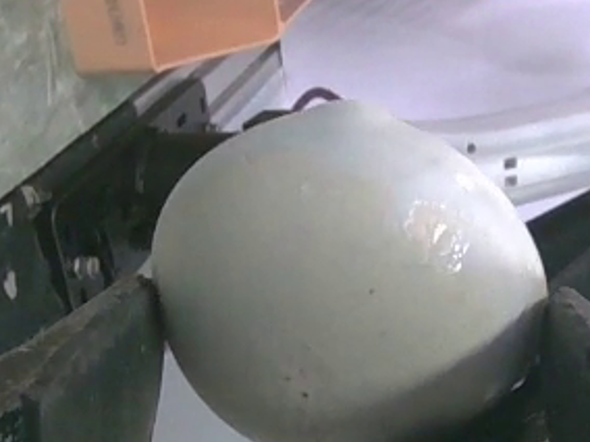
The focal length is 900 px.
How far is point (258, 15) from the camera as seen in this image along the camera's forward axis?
18.83 inches

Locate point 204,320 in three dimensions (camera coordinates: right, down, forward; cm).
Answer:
(-1.3, 1.5, 13.6)

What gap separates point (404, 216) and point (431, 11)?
0.62 metres

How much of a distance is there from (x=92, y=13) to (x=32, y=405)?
371 mm

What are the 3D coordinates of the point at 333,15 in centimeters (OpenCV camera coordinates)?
(3.4, -17.1, 74.2)

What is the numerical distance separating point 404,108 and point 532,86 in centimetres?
11.1

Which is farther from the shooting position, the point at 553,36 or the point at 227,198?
the point at 553,36

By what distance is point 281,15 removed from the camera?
1.649 ft

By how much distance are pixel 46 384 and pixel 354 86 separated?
2.245 feet

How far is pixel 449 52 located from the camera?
73.0 centimetres

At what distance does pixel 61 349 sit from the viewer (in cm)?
11.3

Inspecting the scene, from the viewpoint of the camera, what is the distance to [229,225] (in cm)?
13.6

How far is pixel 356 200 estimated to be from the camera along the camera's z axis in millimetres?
131

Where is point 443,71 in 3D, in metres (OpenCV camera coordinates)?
(0.126, -0.125, 0.739)

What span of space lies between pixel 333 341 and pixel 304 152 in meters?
0.03

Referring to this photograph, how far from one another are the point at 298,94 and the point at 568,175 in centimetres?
36.8

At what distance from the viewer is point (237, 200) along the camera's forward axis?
13.6cm

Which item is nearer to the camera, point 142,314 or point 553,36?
point 142,314

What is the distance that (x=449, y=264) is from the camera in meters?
0.13

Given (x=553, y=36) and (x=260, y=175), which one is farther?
(x=553, y=36)

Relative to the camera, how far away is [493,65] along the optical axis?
2.376ft
